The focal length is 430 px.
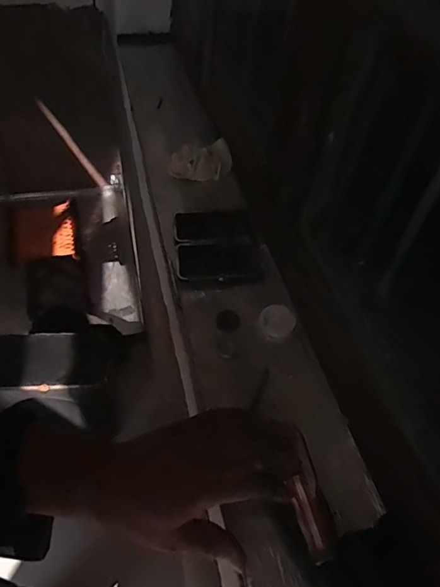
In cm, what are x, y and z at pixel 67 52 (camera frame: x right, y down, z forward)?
(-43.7, -69.0, 124.1)

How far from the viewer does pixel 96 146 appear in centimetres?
183.4

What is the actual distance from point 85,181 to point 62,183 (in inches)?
4.66

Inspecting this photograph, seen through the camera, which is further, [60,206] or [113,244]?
[113,244]

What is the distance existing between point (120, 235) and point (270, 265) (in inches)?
59.08

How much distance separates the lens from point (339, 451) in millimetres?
449

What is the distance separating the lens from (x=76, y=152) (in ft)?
5.980

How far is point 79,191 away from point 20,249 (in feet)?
2.173

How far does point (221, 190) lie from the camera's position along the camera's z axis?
75.8 cm

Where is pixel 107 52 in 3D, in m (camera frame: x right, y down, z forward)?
(-0.359, -0.768, 1.384)

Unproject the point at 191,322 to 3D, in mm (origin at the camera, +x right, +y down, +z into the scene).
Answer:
(-36, 37, 550)

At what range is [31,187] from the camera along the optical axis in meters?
1.833

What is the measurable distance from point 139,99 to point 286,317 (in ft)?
2.114

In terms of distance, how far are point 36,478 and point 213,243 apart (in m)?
0.401

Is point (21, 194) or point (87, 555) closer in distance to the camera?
point (87, 555)

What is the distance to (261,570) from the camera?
0.369 meters

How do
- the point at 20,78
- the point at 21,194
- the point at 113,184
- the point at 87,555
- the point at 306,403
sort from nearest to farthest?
the point at 306,403 < the point at 87,555 < the point at 20,78 < the point at 21,194 < the point at 113,184

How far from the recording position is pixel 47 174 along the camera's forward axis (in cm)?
179.0

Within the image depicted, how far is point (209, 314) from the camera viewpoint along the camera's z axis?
55.7 centimetres

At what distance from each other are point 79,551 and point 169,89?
1.123 m

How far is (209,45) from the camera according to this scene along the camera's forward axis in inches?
33.03

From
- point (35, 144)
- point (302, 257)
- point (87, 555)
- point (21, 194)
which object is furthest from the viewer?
point (21, 194)

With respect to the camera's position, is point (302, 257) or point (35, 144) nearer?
point (302, 257)
